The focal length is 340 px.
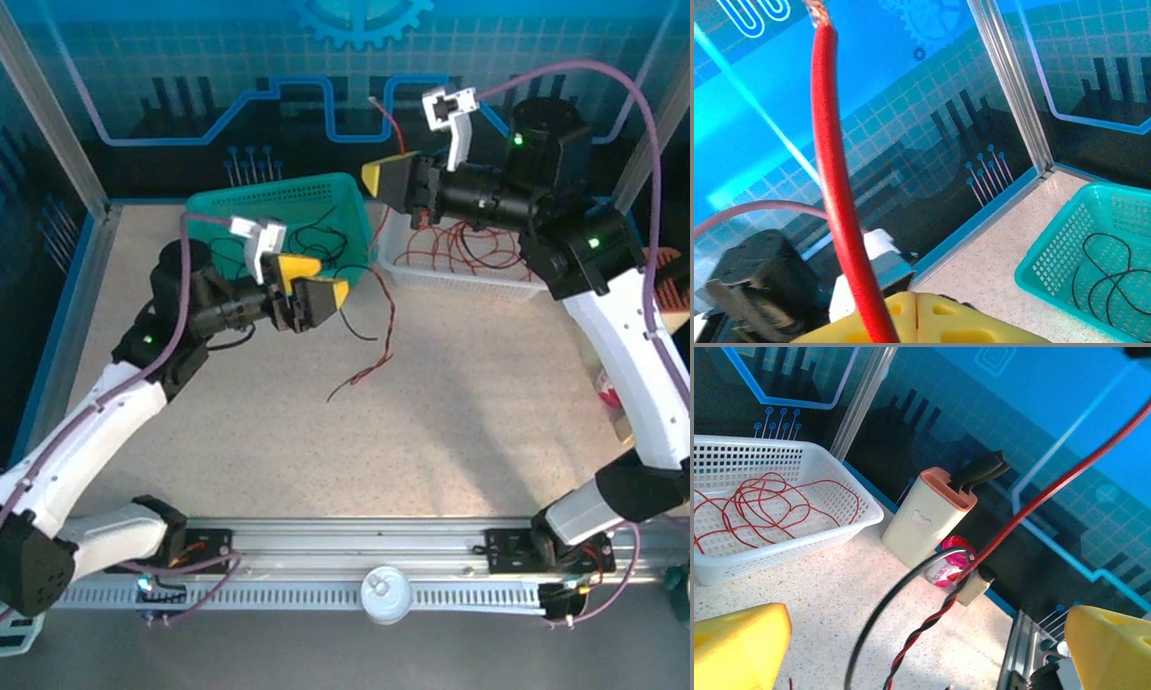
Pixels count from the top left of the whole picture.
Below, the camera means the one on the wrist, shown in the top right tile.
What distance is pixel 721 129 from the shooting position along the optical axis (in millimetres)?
603

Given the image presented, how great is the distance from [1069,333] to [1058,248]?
0.14m

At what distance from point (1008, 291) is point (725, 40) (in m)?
0.69

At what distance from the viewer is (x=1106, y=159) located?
0.76 metres

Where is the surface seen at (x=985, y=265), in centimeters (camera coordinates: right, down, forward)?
(14.0, 20.8, 75.5)

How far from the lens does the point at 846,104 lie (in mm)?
689

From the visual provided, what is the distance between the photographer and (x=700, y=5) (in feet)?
1.78

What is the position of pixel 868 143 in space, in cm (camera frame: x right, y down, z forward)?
(-11.5, -6.0, 73.2)

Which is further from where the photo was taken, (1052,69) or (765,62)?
(1052,69)

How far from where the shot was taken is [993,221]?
0.86 m

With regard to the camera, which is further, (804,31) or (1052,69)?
(1052,69)

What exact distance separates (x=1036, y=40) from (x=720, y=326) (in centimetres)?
71.3

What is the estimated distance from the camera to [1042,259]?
23.54 inches

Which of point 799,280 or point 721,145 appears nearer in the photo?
point 799,280

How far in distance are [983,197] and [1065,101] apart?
308 mm

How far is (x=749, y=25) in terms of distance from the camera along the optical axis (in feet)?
1.90

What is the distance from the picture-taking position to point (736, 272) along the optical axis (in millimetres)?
241

